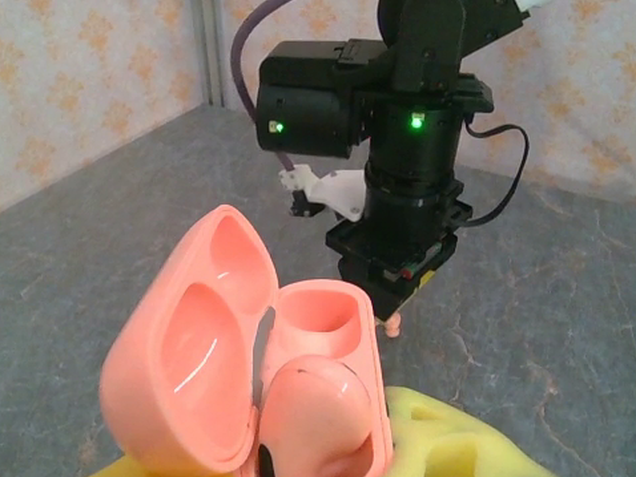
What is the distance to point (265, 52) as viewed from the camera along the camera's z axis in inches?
33.34

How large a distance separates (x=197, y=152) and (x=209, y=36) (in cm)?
22.9

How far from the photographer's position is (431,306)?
1.640 ft

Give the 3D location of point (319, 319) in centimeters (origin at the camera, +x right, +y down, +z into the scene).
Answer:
(0.0, 1.6, 10.6)

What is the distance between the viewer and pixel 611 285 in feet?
1.726

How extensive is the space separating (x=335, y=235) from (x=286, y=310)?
0.273 m

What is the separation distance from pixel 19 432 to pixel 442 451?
412 mm

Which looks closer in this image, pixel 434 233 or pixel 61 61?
pixel 434 233

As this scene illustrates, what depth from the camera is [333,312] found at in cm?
10.5

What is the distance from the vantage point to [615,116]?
65.1 centimetres

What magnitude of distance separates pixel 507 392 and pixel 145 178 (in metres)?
0.508

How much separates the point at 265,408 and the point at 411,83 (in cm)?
23.7

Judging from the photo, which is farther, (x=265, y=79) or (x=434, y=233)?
(x=434, y=233)

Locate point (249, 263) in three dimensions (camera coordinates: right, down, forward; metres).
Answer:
(-0.013, 0.005, 0.102)

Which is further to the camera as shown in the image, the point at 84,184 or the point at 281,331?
the point at 84,184

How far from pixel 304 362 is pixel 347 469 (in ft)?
0.053

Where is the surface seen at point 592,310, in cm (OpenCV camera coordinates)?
(25.9, 6.8, 49.8)

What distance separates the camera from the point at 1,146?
2.034 ft

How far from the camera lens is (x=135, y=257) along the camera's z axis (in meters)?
0.556

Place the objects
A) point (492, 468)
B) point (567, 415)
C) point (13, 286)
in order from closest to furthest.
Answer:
point (492, 468) → point (567, 415) → point (13, 286)

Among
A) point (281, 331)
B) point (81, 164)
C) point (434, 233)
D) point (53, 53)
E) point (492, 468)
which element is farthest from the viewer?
point (81, 164)

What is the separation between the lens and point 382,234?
0.367m

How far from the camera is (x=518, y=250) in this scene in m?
0.571
